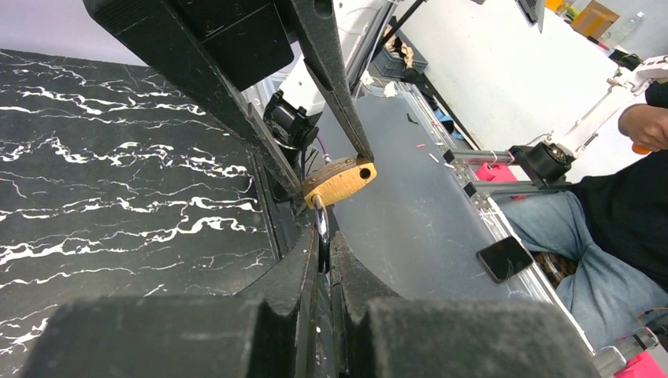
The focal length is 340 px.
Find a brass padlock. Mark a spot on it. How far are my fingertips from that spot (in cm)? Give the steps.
Where the fingertips would meet: at (322, 232), depth ≈ 14.9 cm
Brass padlock: at (344, 176), depth ≈ 16.2 cm
Ahead = object depth − fingertip depth = 16.2 − 14.9 = 1.3 cm
Right of the fingertips ≈ 1.0 cm
Down from the fingertips ≈ -2.5 cm
Distance = √(ahead² + right² + down²) = √(1.3² + 1.0² + (-2.5)²) = 3.0 cm
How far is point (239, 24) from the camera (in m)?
0.156
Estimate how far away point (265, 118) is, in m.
0.554
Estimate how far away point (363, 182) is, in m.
0.165
